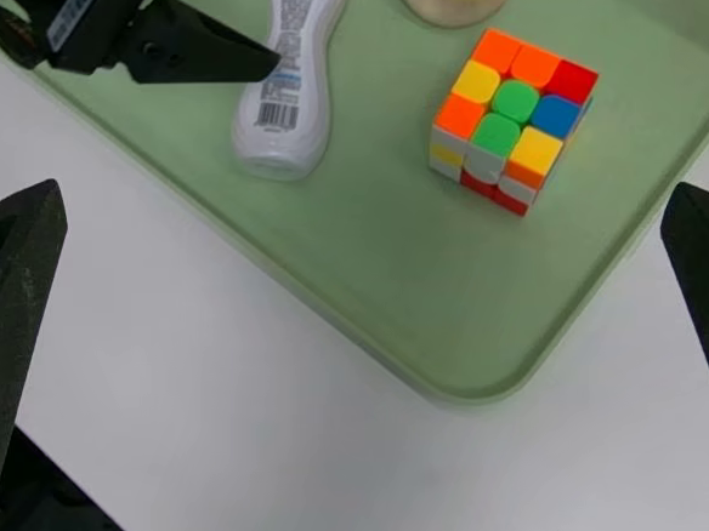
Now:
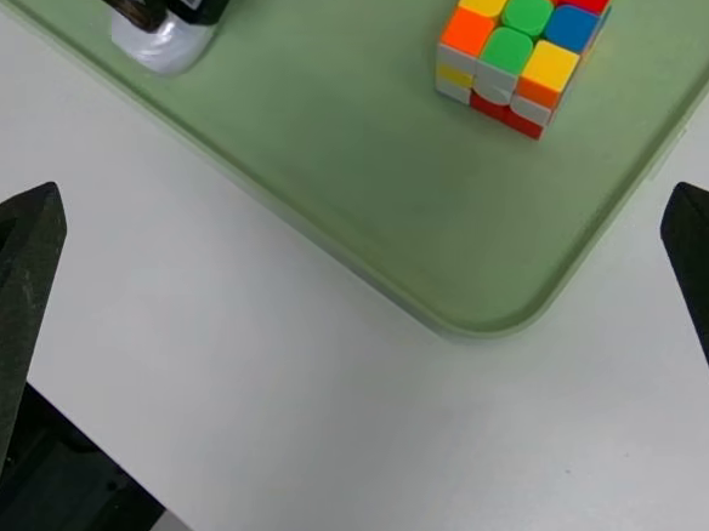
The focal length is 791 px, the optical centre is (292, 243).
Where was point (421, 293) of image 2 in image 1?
[411, 360]
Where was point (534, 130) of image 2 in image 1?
[520, 208]
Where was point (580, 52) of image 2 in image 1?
[564, 139]
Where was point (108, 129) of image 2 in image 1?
[115, 191]
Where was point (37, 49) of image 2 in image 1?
[50, 113]
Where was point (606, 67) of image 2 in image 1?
[588, 152]
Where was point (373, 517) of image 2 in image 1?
out of view
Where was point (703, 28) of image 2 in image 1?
[678, 118]
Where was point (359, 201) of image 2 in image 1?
[354, 269]
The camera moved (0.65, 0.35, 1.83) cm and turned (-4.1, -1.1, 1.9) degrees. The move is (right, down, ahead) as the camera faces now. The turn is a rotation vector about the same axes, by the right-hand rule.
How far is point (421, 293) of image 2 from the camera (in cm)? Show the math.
Match in image 1: (411, 360)
Lens distortion: small
With the camera's turn undone = (411, 360) rotated by (4.1, 1.1, -1.9) degrees = (428, 299)
Parallax in x = 428 - 421 = 7 px, too small to triangulate
Depth ≈ 36.4 cm
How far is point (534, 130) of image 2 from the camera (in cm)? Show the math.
Match in image 1: (520, 208)
Lens distortion: small
With the camera's turn undone = (520, 208) rotated by (4.1, 1.1, -1.9) degrees = (536, 143)
Parallax in y = 143 - 130 = 13 px
Pixels from centre = 143 - 243 = -100 px
Depth = (focal length × move down - pixels from centre × move ahead) / parallax = (791 × 0.35 - (-100) × 1.83) / 13 = (276.85 - (-183)) / 13 = 459.85 / 13 = 35.4 cm
